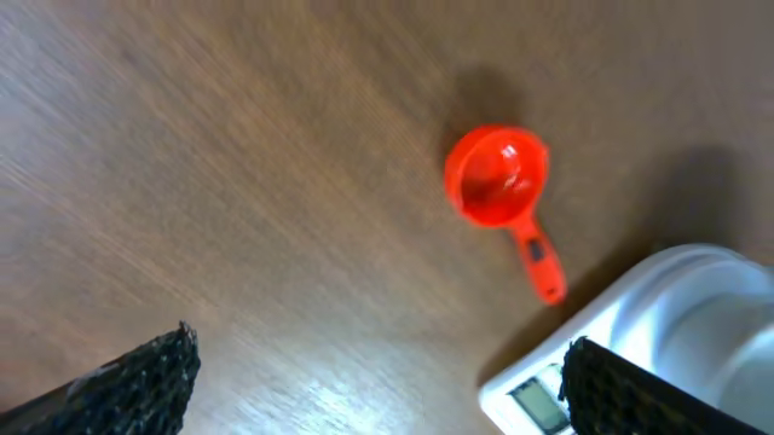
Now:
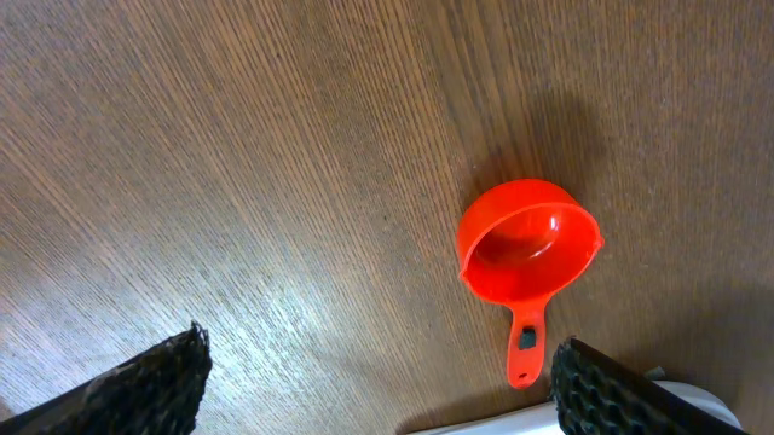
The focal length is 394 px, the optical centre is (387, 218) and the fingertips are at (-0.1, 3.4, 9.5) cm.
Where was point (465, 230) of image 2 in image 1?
[447, 183]
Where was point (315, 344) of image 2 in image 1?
[380, 328]
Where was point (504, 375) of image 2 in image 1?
[537, 296]
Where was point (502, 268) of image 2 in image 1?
[491, 204]
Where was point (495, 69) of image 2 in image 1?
[420, 71]
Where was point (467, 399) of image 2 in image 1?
[519, 330]
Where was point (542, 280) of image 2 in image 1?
[521, 198]
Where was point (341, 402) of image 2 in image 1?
[422, 374]
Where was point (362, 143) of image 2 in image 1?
[354, 154]
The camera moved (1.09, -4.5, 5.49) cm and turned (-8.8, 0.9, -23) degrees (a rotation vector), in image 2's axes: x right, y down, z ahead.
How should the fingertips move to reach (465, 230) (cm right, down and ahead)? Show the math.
Match in image 1: (447, 183)
Lens distortion: small
Without the rotation = (447, 183) rotated by (8.8, -0.9, 23) degrees = (463, 148)
Parallax in y = 148 - 230 = -82 px
Pixels from centre = 148 - 218 = -70 px
Depth = (focal length · move down - pixels from centre · move ahead) / parallax = (394 · (-4.5) - (-70) · 5.49) / (-82) = (-1773 - (-384.3)) / (-82) = -1388.7 / (-82) = 16.9 cm
Right of the camera = (x - centre x) · depth / focal length = (465 - 387) · 16.9 / 394 = 3.3 cm
Down from the camera = (y - centre y) · depth / focal length = (230 - 218) · 16.9 / 394 = 0.5 cm
Offset = (right, down, depth) - fingertips = (3.3, 0.5, 16.9) - (-0.1, 3.4, 9.5) = (3.4, -2.9, 7.4) cm
Between the fingers? no
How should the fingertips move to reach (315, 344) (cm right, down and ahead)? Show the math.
Match in image 1: (380, 328)
Lens distortion: small
Without the rotation = (380, 328) rotated by (8.8, -0.9, 23) degrees = (345, 254)
Parallax in y = 254 - 344 = -90 px
Pixels from centre = 254 - 218 = 36 px
Depth = (focal length · move down - pixels from centre · move ahead) / parallax = (394 · (-4.5) - 36 · 5.49) / (-90) = (-1773 - 197.64) / (-90) = -1970.64 / (-90) = 21.9 cm
Right of the camera = (x - centre x) · depth / focal length = (315 - 387) · 21.9 / 394 = -4.0 cm
Down from the camera = (y - centre y) · depth / focal length = (344 - 218) · 21.9 / 394 = 7.0 cm
Offset = (right, down, depth) - fingertips = (-4.0, 7.0, 21.9) - (-0.1, 3.4, 9.5) = (-3.9, 3.6, 12.4) cm
Between the fingers? no
